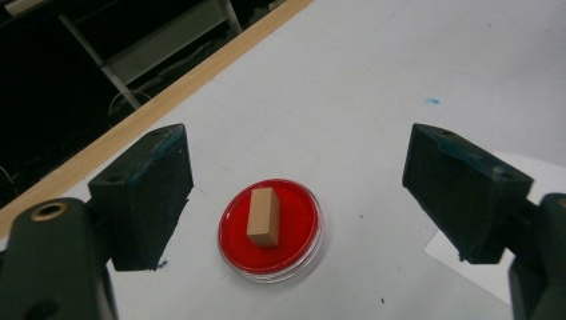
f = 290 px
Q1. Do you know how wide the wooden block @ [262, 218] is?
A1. Maybe 2.0 cm.

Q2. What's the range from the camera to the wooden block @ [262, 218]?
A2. 19.0 cm.

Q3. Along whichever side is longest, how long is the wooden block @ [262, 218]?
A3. Maybe 4.0 cm.

